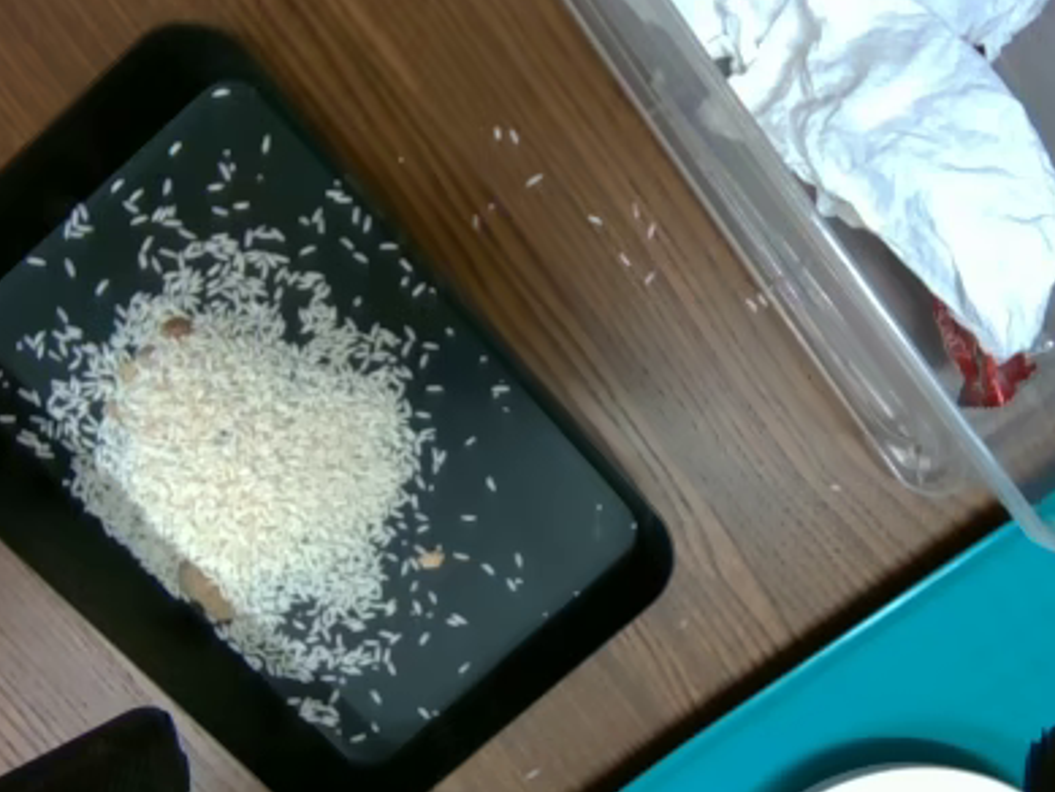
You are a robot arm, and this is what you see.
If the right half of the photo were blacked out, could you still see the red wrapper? no
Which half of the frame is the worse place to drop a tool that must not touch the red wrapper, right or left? right
